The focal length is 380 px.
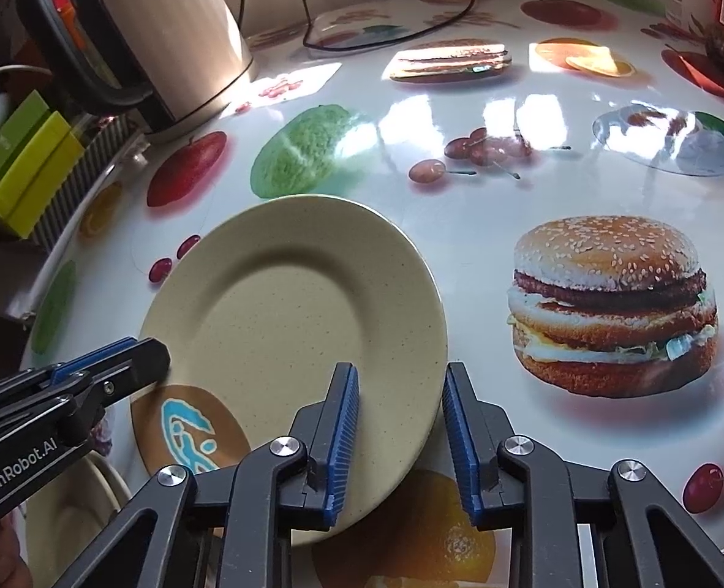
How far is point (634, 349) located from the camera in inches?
4.44

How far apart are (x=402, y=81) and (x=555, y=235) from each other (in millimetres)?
166

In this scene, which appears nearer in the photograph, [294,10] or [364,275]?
[364,275]

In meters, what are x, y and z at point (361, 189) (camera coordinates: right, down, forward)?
(-0.001, -0.055, 0.193)

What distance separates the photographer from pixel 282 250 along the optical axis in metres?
0.166

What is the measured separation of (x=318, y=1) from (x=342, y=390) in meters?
0.531

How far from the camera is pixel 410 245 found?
0.453ft

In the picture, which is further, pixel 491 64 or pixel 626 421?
pixel 491 64

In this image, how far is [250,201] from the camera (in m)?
0.219

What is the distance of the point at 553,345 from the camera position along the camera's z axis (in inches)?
4.93

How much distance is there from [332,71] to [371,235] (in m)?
0.210

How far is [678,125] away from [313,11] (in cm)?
47.9

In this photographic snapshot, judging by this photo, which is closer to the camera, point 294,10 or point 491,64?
point 491,64

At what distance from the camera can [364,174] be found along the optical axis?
19.8 cm

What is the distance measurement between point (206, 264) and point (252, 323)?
43 millimetres

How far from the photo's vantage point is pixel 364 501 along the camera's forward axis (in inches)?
3.95

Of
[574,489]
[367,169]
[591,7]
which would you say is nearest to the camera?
[574,489]

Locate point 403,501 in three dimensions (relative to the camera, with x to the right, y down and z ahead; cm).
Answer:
(1.3, 7.2, 11.6)

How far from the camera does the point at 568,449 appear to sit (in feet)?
0.349

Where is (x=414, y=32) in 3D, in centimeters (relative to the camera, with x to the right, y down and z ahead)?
(4.3, -23.8, 28.2)

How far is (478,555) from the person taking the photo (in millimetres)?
99

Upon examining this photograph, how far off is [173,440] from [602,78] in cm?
32.3

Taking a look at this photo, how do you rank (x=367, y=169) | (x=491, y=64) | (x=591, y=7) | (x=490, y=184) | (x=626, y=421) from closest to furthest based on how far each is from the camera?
(x=626, y=421) → (x=490, y=184) → (x=367, y=169) → (x=491, y=64) → (x=591, y=7)
